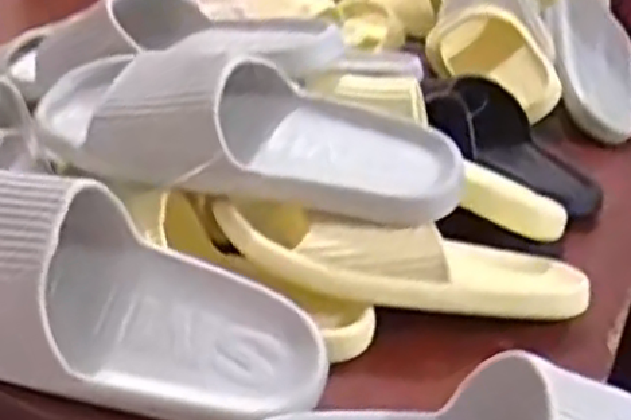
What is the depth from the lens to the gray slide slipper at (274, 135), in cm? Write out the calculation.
Edge pixels: (38, 104), (463, 174)
True size parallel to the image plane ≈ 28.8 cm
Size in the image = sqrt((463 - 38)^2 + (174 - 104)^2) = 431 px
Focal length ≈ 890 px
Depth = focal length * true size / size in the image = 890 * 28.8 / 431 = 59.5 cm
